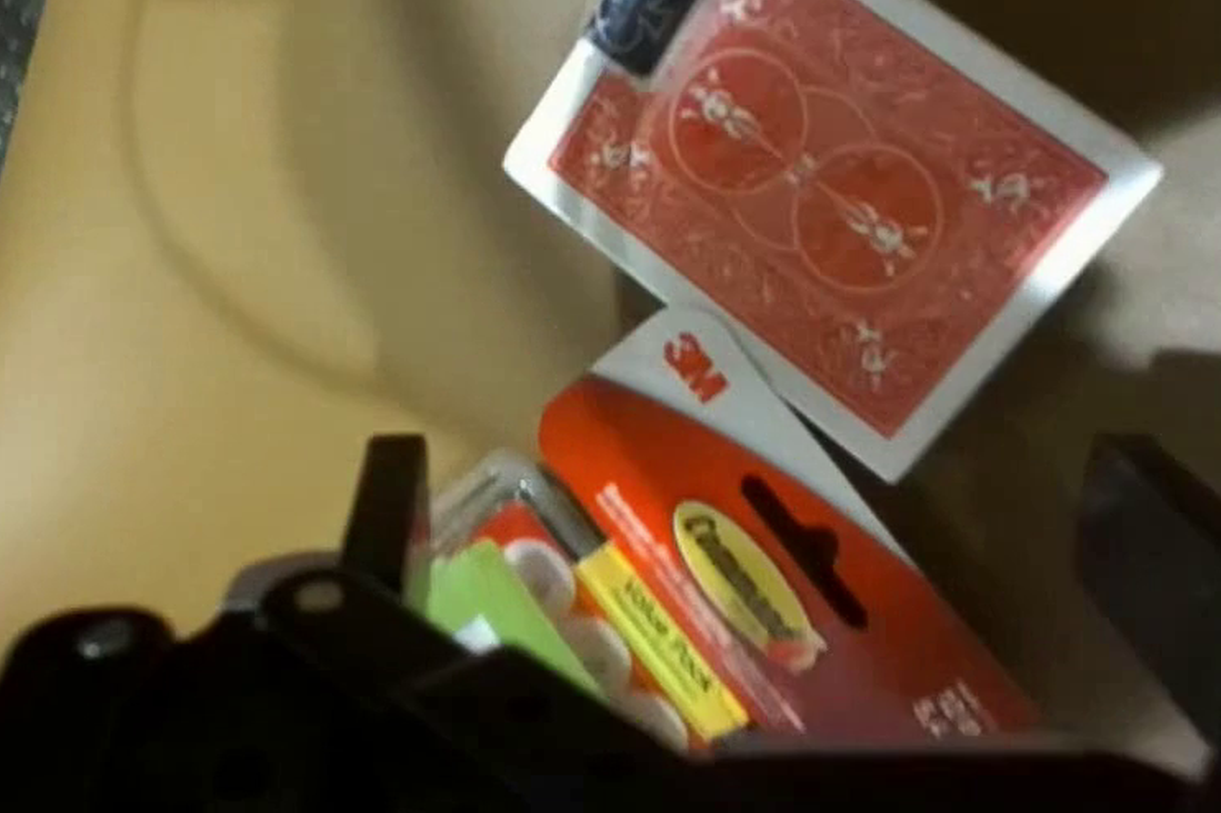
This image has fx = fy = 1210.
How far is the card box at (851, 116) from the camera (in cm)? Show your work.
Real size ≈ 6.2 cm
Edge pixels: (710, 308), (933, 7)
Size in the image = √((933 - 710)² + (308 - 7)²) = 375 px
Distance from the camera = focal length × real size / size in the image = 1210 × 6.2 / 375 = 20.0 cm
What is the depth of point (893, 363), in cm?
20.7
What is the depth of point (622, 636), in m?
0.232
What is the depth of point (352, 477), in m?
0.304
